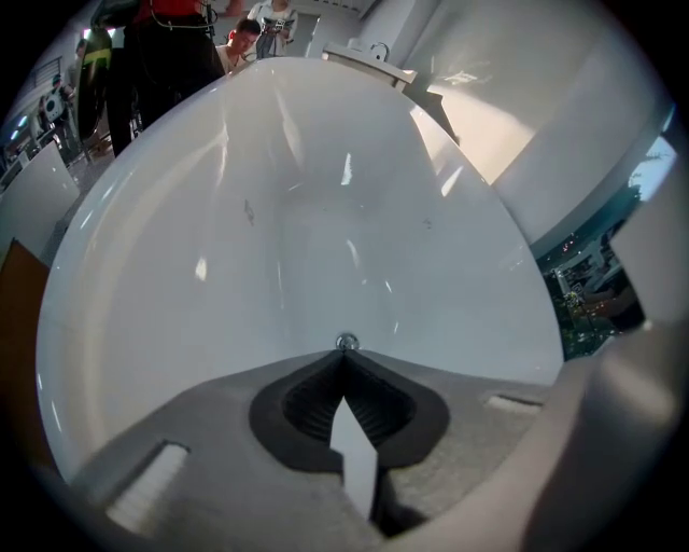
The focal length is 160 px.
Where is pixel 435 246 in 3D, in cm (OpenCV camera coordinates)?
(27.1, -8.1, 44.0)

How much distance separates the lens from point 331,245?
60.6 cm

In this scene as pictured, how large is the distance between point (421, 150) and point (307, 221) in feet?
1.709

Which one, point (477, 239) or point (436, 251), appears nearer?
point (477, 239)

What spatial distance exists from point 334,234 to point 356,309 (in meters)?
0.306

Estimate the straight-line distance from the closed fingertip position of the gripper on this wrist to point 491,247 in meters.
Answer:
0.421

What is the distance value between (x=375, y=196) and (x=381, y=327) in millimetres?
533

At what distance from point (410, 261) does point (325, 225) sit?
353 mm

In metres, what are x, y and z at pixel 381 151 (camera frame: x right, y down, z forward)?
(0.159, -0.513, 0.577)

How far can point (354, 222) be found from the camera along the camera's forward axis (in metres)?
0.672

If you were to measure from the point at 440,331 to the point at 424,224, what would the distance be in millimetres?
326

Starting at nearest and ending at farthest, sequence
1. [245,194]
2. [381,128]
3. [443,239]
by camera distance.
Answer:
[245,194] < [443,239] < [381,128]

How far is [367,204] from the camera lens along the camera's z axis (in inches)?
27.14

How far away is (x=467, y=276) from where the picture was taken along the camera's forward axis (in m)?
0.355

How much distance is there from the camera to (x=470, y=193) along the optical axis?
0.349 meters

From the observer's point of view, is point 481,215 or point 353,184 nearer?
point 481,215

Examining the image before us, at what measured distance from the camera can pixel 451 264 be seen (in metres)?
0.392

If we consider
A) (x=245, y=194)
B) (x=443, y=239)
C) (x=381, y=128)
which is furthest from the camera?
(x=381, y=128)

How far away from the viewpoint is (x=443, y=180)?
1.384 feet

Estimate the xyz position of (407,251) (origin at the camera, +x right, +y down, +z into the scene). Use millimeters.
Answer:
(215, -75, 524)

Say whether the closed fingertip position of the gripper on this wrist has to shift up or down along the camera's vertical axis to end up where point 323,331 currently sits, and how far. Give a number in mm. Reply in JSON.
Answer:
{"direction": "down", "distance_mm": 117}

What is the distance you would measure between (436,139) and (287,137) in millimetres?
537

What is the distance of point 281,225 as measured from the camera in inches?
23.04

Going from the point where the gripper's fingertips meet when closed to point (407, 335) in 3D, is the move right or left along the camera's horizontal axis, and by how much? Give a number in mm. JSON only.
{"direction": "right", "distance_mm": 188}

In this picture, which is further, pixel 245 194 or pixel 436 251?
pixel 436 251

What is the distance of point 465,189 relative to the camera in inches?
14.23

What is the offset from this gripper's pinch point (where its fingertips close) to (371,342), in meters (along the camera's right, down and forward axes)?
(0.078, 0.156, 0.360)
